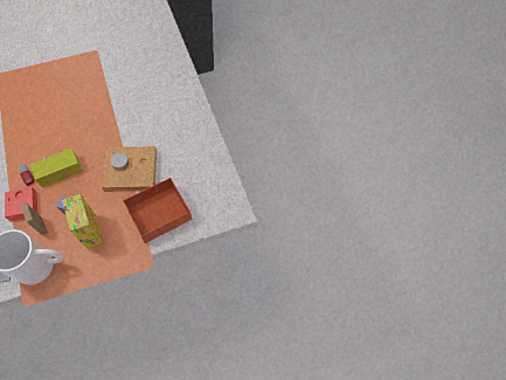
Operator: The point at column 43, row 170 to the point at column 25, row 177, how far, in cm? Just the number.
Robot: 5.6
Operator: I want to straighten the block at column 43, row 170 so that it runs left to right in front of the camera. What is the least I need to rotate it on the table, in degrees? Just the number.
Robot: 28
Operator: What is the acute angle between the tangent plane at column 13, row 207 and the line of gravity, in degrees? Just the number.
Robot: 90
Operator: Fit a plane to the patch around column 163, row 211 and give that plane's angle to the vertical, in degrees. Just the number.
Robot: 90
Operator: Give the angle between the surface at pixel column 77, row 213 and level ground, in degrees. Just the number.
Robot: 1
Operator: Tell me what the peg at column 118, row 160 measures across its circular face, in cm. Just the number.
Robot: 3.7
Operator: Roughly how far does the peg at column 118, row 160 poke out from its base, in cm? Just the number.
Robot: 1.5
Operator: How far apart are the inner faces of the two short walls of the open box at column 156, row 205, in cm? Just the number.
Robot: 10.7
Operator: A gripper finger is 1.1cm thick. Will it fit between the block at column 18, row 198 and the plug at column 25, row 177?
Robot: yep
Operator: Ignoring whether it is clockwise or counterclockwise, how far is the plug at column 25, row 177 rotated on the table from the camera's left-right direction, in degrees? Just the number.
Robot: 56
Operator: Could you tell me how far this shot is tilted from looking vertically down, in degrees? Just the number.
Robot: 29
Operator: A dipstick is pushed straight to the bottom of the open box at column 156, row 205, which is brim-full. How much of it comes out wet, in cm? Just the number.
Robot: 3.8
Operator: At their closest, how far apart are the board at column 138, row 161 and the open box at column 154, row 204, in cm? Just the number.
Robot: 1.0
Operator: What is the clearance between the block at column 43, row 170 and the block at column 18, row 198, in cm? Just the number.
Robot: 1.4
